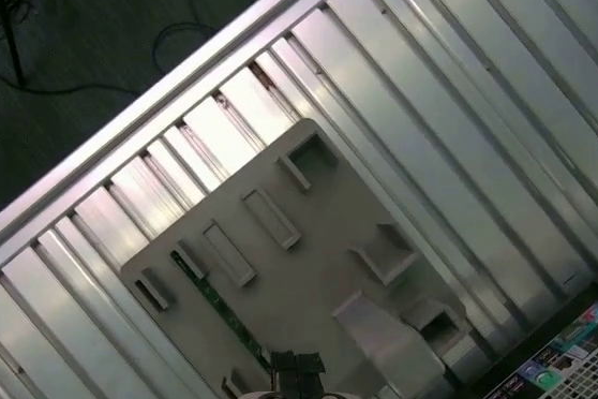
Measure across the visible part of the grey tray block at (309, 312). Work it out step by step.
Actual span ≈ 21.5 cm
Edge pixels: (212, 193), (376, 393)
Span in the image = sqrt((376 - 212)^2 + (393 - 193)^2) = 259 px
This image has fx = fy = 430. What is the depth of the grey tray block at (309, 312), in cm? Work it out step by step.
Depth = focal length * actual span / span in the image = 430 * 21.5 / 259 = 35.7 cm
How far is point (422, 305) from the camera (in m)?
0.34
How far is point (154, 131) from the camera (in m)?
0.36
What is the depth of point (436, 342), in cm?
32.4
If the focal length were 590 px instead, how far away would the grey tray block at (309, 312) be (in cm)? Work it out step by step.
Depth = focal length * actual span / span in the image = 590 * 21.5 / 259 = 49.0 cm
